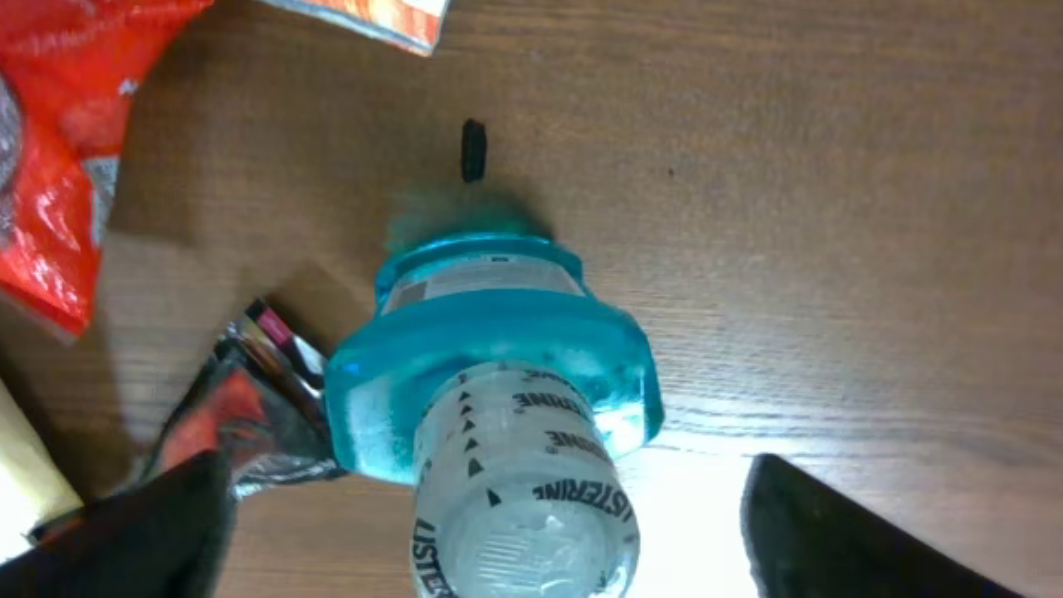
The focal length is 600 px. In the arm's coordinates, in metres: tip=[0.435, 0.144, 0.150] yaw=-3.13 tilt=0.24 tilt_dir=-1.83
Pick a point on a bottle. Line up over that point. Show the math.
Bottle: pixel (504, 331)
Going straight down, the gripper lands at: (483, 485)
Error right in the image ~ 0.005 m
Error up in the image ~ 0.018 m
Image right, in the arm's axes = (cos(yaw), sin(yaw)) = (cos(-3.13), sin(-3.13)) = (-1.000, -0.012)
Image up, in the arm's axes = (-sin(yaw), cos(yaw)) = (0.012, -1.000)
Move = error right * image right + error up * image up = 0.005 * (-1.000, -0.012) + 0.018 * (0.012, -1.000) = (-0.005, -0.018) m
Goal = tip + move = (0.435, 0.144) + (-0.005, -0.018) = (0.430, 0.126) m
Length of the move = sqrt((-0.005)**2 + (-0.018)**2) = 0.019 m
Lined up before moving (within 0.02 m)? 0.019 < 0.02, so yes
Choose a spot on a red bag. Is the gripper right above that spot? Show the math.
Red bag: pixel (44, 19)
Going straight down, the gripper lands at: (483, 485)
Error right in the image ~ -0.122 m
Error up in the image ~ 0.089 m
Image right, in the arm's axes = (cos(yaw), sin(yaw)) = (cos(-3.13), sin(-3.13)) = (-1.000, -0.012)
Image up, in the arm's axes = (-sin(yaw), cos(yaw)) = (0.012, -1.000)
Move = error right * image right + error up * image up = -0.122 * (-1.000, -0.012) + 0.089 * (0.012, -1.000) = (0.123, -0.088) m
Goal = tip + move = (0.435, 0.144) + (0.123, -0.088) = (0.558, 0.056) m
Length of the move = sqrt(0.123**2 + (-0.088)**2) = 0.151 m
Lined up (within 0.02 m)? 0.151 >= 0.02, so no
